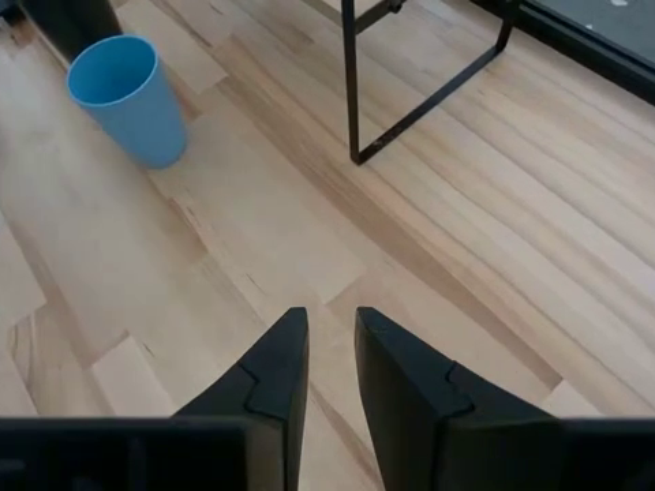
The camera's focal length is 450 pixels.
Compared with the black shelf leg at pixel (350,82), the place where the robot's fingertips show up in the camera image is lower.
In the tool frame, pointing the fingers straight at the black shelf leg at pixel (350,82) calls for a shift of 2.8cm right and 5.5cm up.
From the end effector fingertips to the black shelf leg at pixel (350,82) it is 26.3cm.
